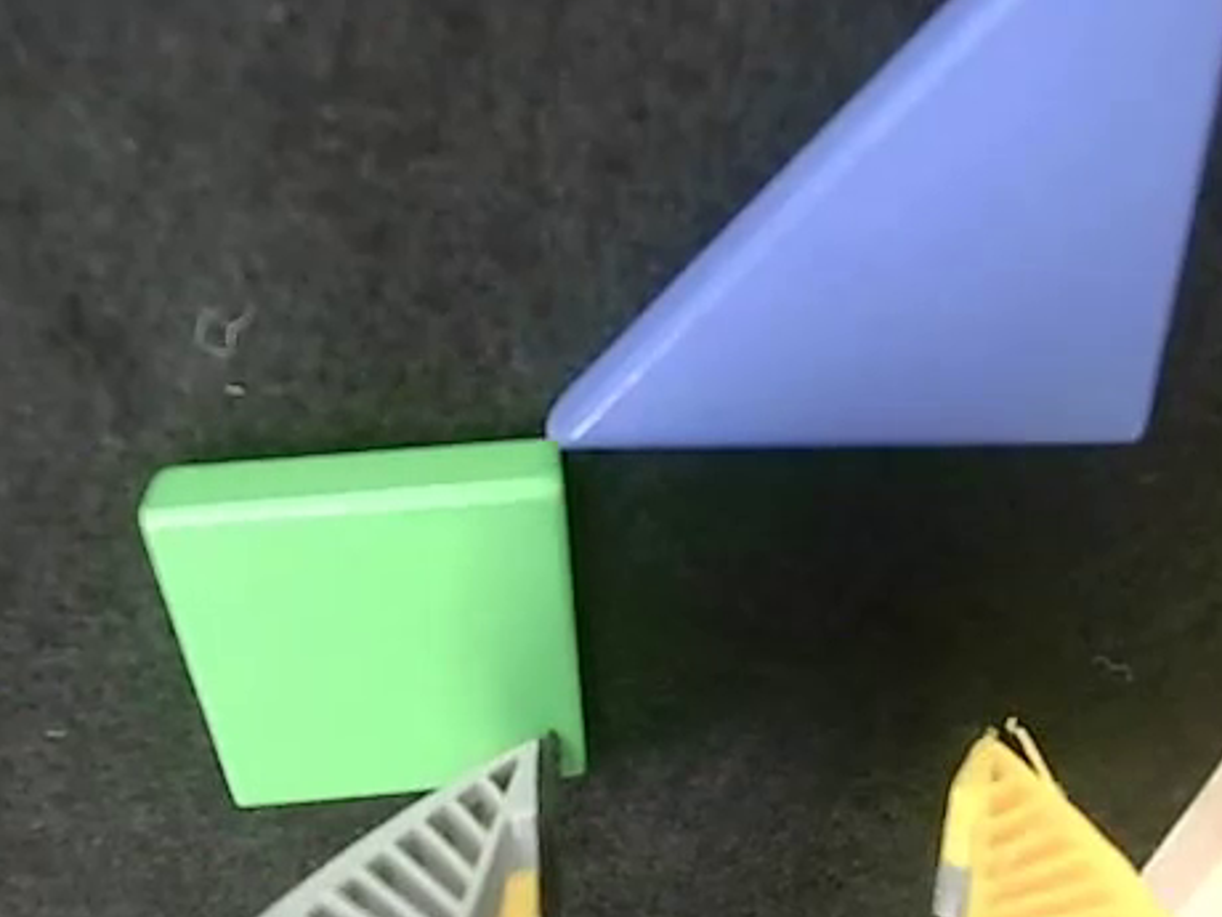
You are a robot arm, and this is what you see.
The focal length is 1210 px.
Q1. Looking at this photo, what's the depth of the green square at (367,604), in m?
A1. Around 0.107 meters.

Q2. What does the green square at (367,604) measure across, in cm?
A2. Around 3.5 centimeters.

